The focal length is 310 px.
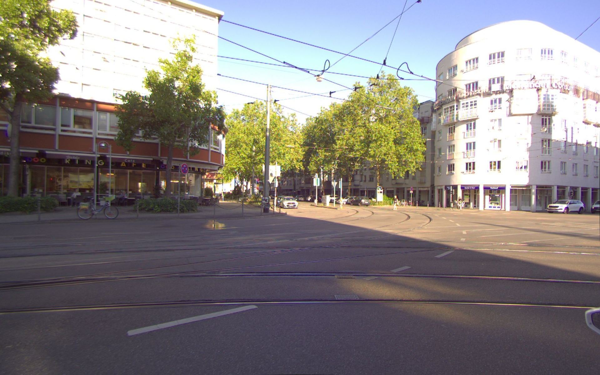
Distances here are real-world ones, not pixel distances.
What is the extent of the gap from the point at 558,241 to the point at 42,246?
15590mm

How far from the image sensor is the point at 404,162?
53.8 m

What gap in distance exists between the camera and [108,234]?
9.94 metres

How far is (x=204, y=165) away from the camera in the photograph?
29870 millimetres

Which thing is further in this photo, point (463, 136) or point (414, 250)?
point (463, 136)

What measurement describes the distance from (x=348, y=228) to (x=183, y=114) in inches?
620

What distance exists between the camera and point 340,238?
9804 mm

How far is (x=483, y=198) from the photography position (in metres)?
45.3

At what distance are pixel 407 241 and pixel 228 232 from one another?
5.99m

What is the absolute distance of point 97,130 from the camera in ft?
77.8

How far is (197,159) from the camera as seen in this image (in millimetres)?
28217

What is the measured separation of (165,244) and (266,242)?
272cm

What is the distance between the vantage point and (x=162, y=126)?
2016 centimetres

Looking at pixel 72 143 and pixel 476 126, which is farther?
pixel 476 126

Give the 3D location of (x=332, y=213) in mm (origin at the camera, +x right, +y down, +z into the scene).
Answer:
(2229, 1713, 22841)

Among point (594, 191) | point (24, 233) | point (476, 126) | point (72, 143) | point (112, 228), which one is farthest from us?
point (594, 191)

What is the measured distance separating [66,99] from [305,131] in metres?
59.4

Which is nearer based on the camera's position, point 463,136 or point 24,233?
point 24,233

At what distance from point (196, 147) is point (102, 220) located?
1018 centimetres

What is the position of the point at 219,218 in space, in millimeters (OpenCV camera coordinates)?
(-4714, 1552, 17466)

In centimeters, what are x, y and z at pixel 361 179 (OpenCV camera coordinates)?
(1509, -253, 7849)

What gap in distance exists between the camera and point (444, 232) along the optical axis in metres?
12.0

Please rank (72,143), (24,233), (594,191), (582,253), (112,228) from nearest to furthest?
(582,253)
(24,233)
(112,228)
(72,143)
(594,191)
